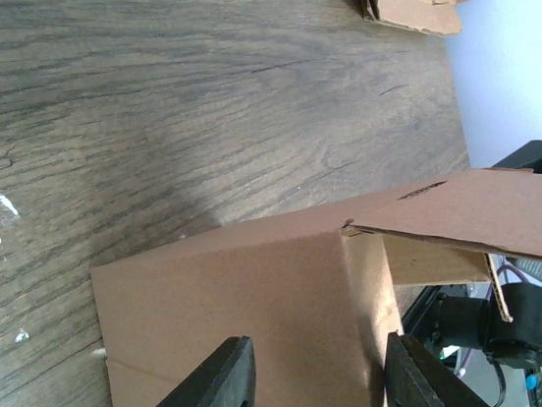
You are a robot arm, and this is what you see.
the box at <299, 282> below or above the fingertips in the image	above
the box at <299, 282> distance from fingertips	0.021 m
